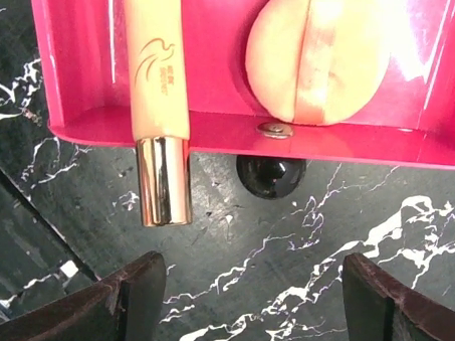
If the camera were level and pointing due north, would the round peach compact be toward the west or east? east
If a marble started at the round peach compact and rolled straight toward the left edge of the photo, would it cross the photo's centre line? yes
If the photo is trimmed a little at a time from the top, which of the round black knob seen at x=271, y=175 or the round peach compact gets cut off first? the round peach compact
